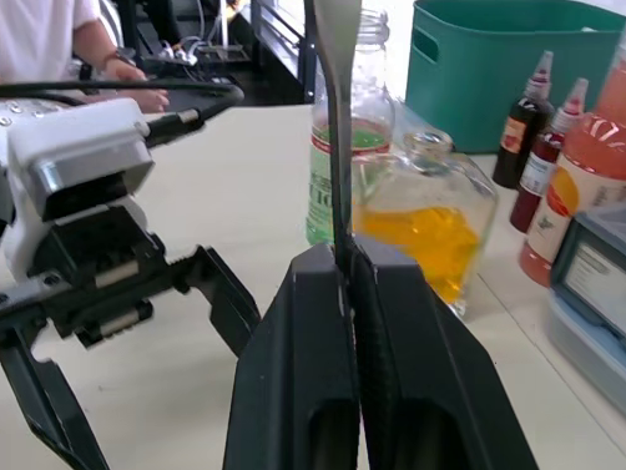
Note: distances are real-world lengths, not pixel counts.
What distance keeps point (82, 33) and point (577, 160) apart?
106.1cm

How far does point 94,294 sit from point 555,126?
1.286 feet

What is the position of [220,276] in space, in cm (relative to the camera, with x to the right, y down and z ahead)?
(-4.4, 1.9, 23.2)

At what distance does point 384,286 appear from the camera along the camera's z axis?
0.073 m

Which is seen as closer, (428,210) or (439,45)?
(428,210)

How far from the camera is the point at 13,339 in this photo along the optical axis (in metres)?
0.182

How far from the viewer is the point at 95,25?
1.062 meters

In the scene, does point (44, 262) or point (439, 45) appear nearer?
point (44, 262)

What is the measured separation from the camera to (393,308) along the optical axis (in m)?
0.069

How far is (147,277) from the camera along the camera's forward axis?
8.48 inches

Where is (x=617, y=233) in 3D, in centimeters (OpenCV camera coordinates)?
(19.1, -0.1, 31.2)

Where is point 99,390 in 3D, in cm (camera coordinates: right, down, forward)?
(-12.8, 9.3, 28.9)

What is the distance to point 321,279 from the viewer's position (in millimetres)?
74

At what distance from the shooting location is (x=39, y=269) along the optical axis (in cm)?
20.4

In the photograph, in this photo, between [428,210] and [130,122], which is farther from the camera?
[428,210]

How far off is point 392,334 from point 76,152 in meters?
0.142

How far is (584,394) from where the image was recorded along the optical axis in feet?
1.068

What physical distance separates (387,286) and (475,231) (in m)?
0.260

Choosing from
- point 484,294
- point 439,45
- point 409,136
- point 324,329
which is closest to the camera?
point 324,329

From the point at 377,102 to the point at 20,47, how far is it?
2.738 ft

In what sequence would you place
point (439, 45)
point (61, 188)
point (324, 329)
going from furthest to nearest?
1. point (439, 45)
2. point (61, 188)
3. point (324, 329)

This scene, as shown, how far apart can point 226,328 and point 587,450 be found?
22.6cm

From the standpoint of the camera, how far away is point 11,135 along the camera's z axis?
16.1cm
